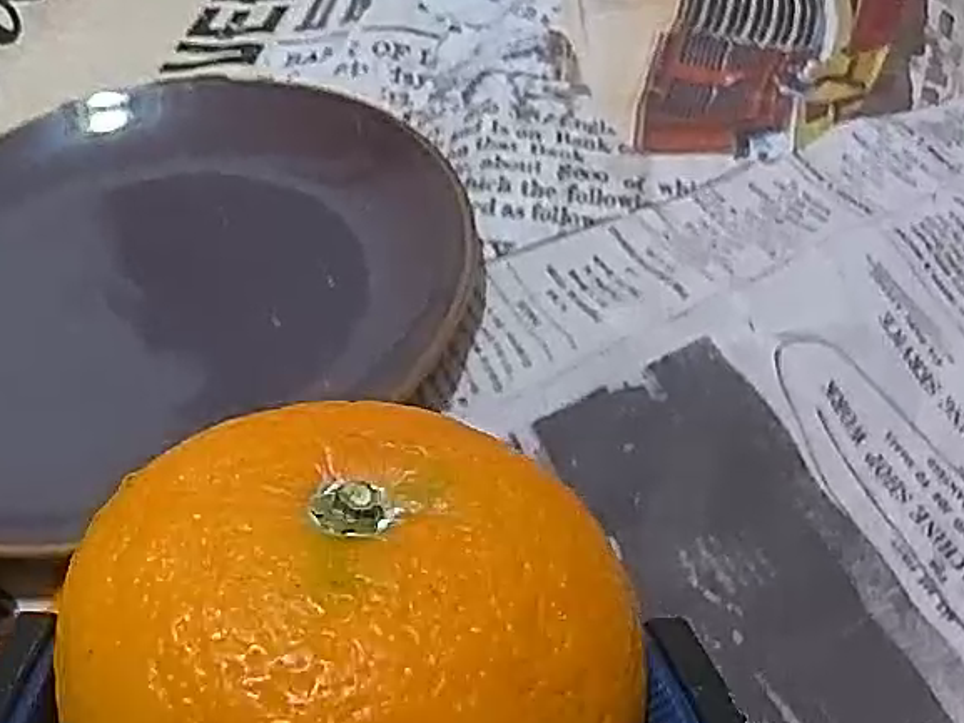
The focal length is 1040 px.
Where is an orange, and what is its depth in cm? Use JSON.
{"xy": [351, 647], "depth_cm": 8.8}
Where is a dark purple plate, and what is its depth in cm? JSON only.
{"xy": [156, 262], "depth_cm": 30.1}
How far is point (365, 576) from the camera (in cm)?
9.2
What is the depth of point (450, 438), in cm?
10.9
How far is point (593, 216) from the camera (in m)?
0.296
